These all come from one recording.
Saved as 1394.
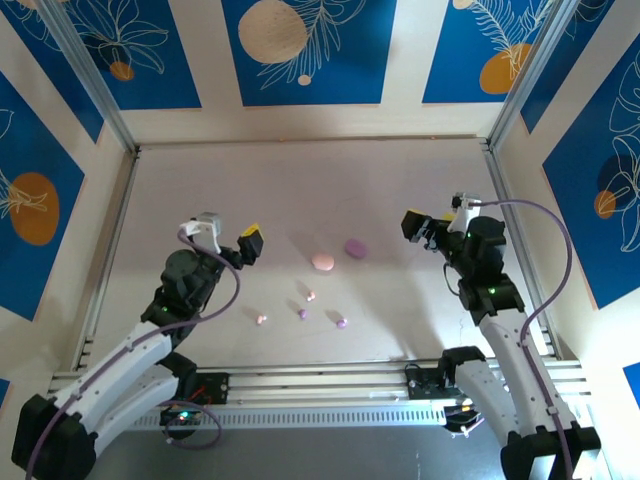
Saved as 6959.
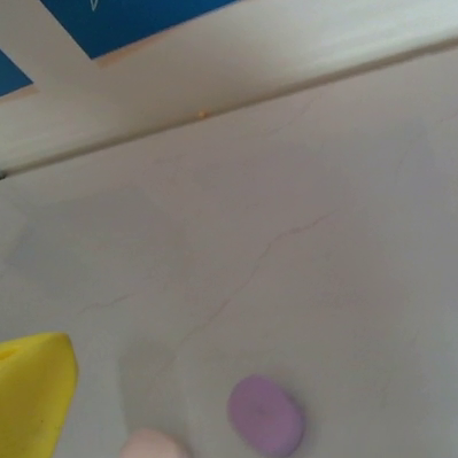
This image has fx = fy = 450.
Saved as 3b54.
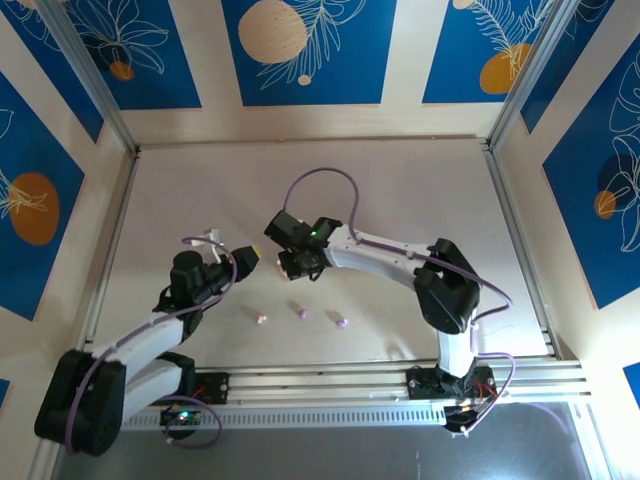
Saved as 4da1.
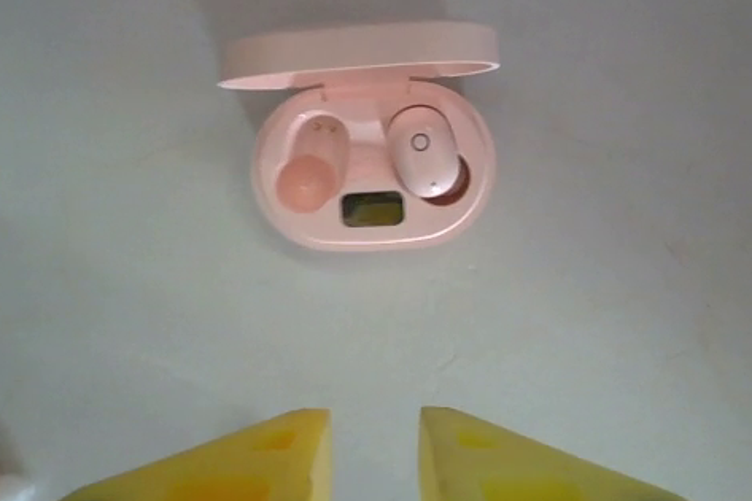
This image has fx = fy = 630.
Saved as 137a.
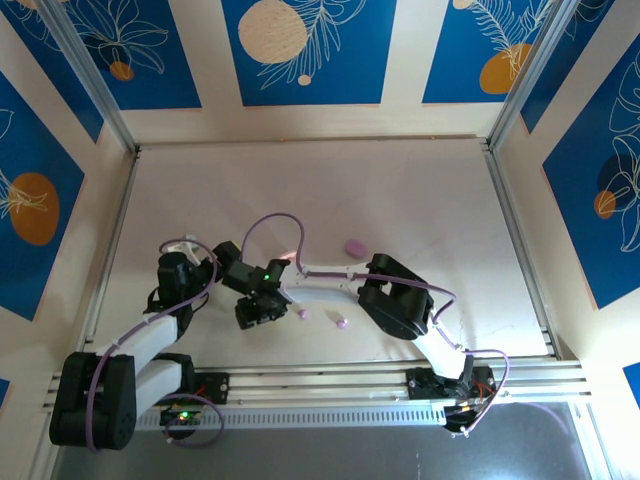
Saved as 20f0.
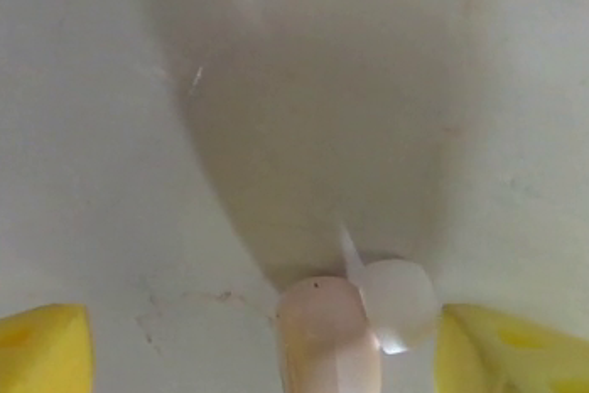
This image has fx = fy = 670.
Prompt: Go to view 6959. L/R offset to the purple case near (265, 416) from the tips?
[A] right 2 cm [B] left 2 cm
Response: B

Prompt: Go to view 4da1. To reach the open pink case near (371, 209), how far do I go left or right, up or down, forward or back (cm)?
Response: Left 0 cm, up 1 cm, forward 7 cm.

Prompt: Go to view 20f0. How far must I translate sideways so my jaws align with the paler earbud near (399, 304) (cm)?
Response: Right 2 cm.

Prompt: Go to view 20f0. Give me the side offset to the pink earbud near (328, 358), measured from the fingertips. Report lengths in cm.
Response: Right 1 cm.

